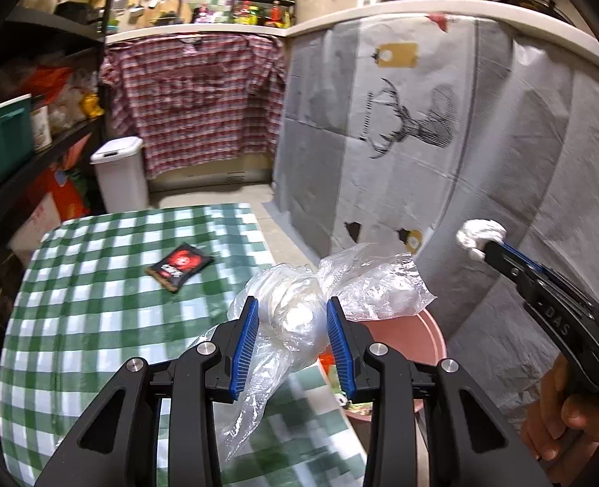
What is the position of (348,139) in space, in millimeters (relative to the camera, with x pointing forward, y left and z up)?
(576, -127, 267)

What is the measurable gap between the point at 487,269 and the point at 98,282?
0.609m

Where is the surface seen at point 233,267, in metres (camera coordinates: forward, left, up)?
(0.351, 0.098, -0.035)

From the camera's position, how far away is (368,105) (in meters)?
0.480

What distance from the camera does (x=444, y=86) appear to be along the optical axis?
0.306m

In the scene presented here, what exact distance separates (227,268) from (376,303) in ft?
0.861

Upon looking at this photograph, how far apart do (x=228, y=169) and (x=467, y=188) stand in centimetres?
111.3

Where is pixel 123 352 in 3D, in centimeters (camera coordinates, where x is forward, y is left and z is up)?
(20.8, 20.5, -12.9)

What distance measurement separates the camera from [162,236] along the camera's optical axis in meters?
0.380

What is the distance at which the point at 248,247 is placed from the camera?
0.396 m

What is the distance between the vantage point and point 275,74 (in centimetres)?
87.7

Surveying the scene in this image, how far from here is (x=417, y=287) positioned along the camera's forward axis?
0.457 feet

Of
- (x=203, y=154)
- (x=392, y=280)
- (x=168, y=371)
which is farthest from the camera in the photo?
(x=203, y=154)

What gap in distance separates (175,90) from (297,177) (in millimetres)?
650

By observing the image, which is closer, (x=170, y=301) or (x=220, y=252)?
(x=170, y=301)

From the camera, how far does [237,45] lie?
2.485 feet

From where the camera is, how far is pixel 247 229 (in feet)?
1.438

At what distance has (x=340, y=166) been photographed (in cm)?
63.7

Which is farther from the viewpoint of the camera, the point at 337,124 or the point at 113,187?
the point at 113,187

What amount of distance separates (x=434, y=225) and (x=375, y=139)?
0.751ft

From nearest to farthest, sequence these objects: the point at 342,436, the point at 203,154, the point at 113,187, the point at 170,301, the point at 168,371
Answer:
the point at 168,371
the point at 342,436
the point at 170,301
the point at 113,187
the point at 203,154

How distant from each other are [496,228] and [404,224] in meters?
0.350

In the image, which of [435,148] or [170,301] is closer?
[170,301]
